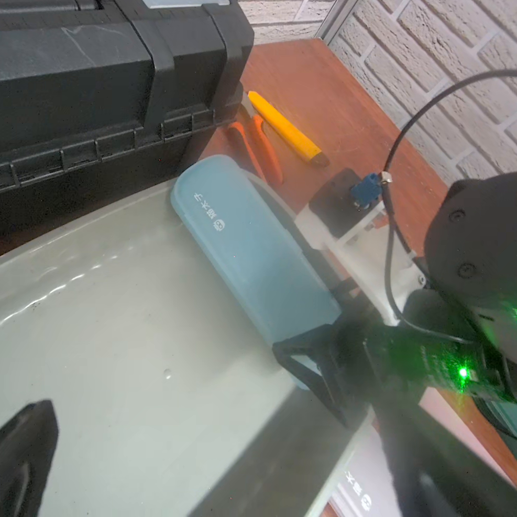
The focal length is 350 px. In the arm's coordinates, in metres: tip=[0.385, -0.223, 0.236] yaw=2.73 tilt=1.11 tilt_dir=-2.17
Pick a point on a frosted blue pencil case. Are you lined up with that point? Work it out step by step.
Frosted blue pencil case: pixel (249, 259)
Spot straight below the gripper: (121, 452)
Error right in the picture ~ 0.081 m
Error up in the picture ~ 0.130 m
Picture right, in the arm's axes = (cos(yaw), sin(yaw)) = (cos(2.73), sin(2.73)) = (-0.916, 0.400)
Picture up, in the arm's axes = (-sin(yaw), cos(yaw)) = (-0.400, -0.916)
Move = error right * picture right + error up * picture up = 0.081 * (-0.916, 0.400) + 0.130 * (-0.400, -0.916) = (-0.126, -0.087) m
Target = tip + move = (0.385, -0.223) + (-0.126, -0.087) = (0.259, -0.310) m
Length of the move = sqrt((-0.126)**2 + (-0.087)**2) = 0.153 m
Lined up (within 0.02 m)? 0.153 >= 0.02, so no
